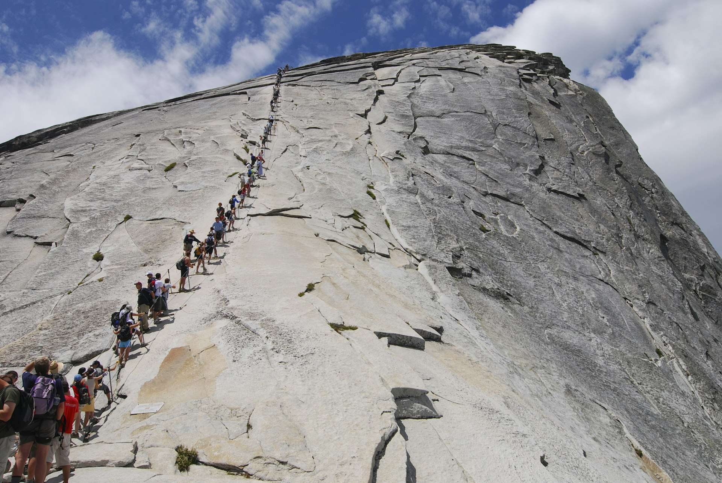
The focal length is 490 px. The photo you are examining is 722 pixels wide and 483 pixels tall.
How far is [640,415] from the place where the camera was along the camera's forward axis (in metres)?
18.9

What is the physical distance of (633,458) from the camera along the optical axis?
1566 cm

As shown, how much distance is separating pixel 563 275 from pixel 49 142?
37801 millimetres

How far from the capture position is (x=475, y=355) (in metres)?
15.8

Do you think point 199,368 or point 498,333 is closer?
point 199,368

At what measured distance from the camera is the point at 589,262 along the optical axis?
28.7 m

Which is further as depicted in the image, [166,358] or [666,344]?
[666,344]

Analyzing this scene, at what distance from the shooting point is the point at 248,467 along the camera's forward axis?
8.66 m

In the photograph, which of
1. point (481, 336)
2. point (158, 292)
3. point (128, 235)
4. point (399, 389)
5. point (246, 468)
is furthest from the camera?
point (128, 235)

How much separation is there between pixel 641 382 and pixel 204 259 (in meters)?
18.9

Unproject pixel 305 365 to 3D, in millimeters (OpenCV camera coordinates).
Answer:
(-1303, 2915, 11594)

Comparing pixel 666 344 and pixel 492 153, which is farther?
pixel 492 153

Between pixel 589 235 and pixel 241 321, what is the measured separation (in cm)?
2528

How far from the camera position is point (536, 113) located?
142 ft

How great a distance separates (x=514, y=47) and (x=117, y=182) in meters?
51.3

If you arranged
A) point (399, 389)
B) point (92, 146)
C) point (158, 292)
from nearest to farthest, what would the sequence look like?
1. point (399, 389)
2. point (158, 292)
3. point (92, 146)

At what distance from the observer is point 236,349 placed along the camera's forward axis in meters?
12.2

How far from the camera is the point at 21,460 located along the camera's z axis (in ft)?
25.3

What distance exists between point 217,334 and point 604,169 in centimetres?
3532

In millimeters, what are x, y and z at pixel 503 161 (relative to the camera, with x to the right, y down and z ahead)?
(10500, -5866, 36312)

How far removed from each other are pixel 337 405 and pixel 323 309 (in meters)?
4.49

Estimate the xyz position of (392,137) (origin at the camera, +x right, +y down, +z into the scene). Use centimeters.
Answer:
(230, -775, 3659)

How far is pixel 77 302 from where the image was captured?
1692 cm
